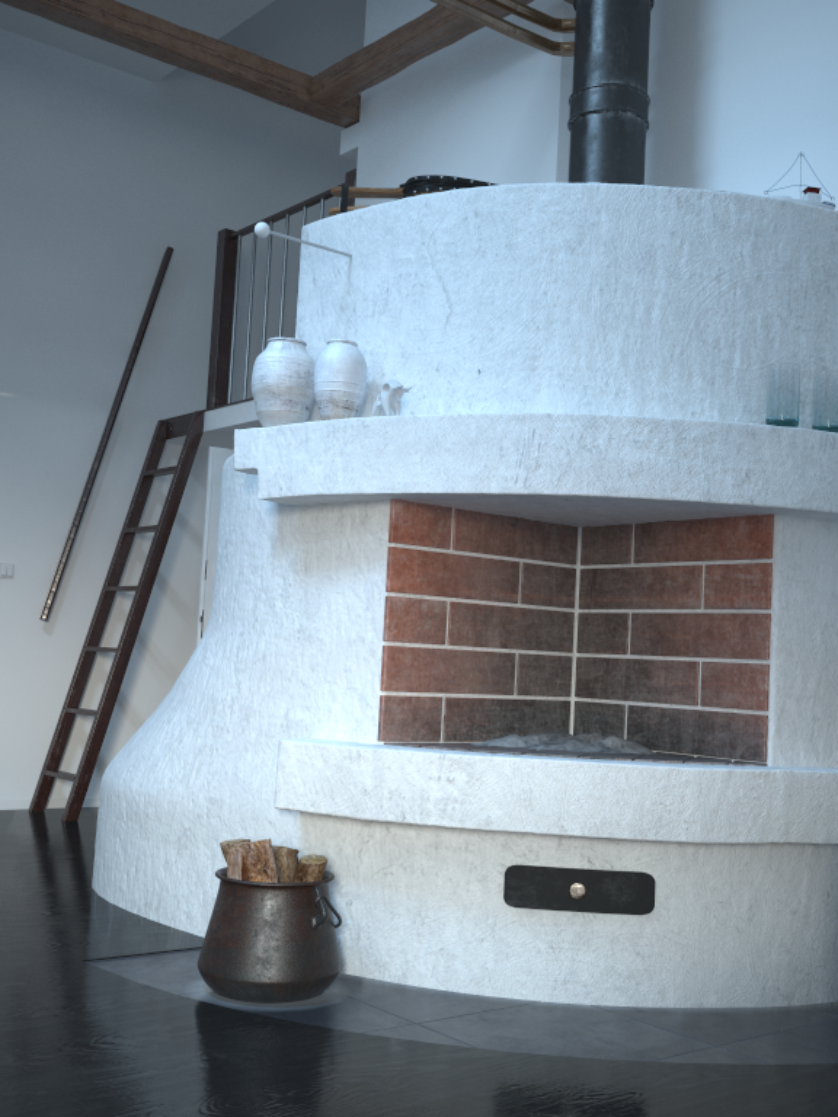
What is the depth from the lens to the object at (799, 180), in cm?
398.7
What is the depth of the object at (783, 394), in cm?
363.2
